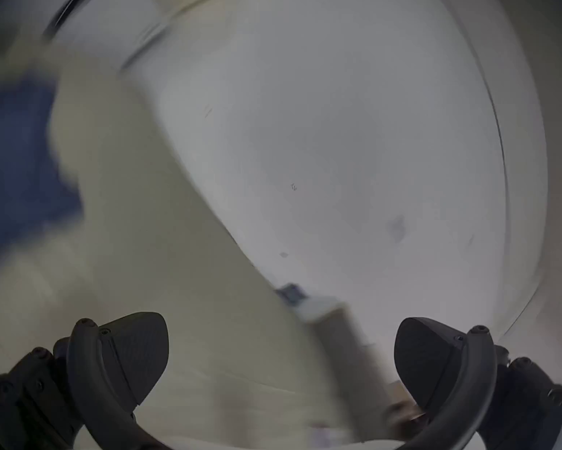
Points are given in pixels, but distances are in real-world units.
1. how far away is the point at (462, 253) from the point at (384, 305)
About 3.3 ft apart.
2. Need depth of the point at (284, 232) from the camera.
About 4.2 ft.
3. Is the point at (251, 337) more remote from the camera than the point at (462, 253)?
Nope
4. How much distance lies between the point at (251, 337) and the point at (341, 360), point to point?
My estimate is 2.2 ft.
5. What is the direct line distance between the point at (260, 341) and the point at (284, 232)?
Around 2.3 ft.
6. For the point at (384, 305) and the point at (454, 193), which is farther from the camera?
I'd go with the point at (384, 305).
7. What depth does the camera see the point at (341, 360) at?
Close to 3.4 ft.
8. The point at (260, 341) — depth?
Roughly 2.4 ft.
